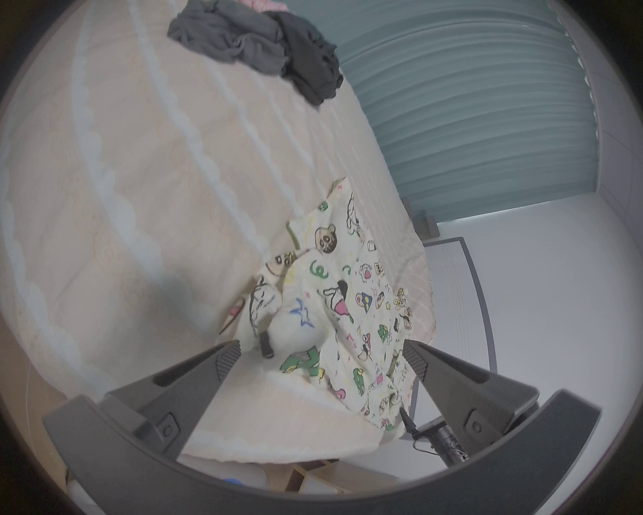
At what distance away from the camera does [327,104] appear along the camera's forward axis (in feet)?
1.243

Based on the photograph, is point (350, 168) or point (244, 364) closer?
point (244, 364)

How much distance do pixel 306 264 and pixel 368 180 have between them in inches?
18.36

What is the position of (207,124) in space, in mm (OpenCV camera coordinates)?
(-105, -123, 118)

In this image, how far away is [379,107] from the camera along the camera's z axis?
3.446 feet

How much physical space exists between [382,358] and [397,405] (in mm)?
152

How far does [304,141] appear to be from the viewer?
0.243m

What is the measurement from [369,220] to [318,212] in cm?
23.3

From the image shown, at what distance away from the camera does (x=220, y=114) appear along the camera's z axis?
12.9 centimetres

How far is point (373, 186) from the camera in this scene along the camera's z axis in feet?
1.835

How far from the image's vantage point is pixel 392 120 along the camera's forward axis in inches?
43.09

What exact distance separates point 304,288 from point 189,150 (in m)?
0.158

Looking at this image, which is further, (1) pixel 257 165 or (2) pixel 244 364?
(1) pixel 257 165

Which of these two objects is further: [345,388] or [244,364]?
[345,388]

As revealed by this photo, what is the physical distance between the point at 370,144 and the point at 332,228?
76.6 centimetres

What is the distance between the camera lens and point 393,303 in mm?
455

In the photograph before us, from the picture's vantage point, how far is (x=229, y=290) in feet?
0.399

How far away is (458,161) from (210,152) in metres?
1.777

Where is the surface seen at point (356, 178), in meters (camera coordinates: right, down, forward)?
(0.093, -0.204, 0.420)

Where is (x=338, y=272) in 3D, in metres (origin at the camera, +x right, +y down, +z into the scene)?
(0.024, 0.020, 0.231)

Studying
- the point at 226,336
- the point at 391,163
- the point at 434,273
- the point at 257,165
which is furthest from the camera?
the point at 391,163

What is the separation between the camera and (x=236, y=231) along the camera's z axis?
13.5cm

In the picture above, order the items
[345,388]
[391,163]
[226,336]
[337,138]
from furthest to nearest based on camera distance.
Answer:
1. [391,163]
2. [337,138]
3. [345,388]
4. [226,336]
